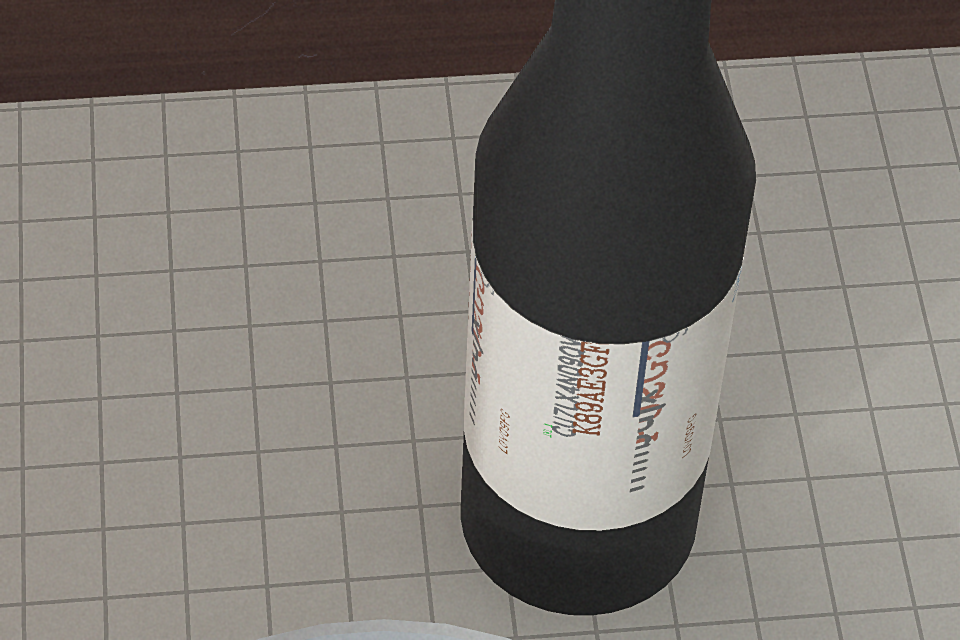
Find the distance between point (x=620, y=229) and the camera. Around 57.3 centimetres.
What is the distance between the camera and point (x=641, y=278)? I'd estimate 58.1 centimetres.
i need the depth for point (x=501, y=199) About 58.5 centimetres.
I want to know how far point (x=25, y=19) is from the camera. The depth is 111.1 centimetres.
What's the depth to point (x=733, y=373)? That's 73.6 centimetres.
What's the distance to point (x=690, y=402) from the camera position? Looks like 63.0 centimetres.
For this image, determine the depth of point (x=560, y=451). Estimated at 63.5 centimetres.
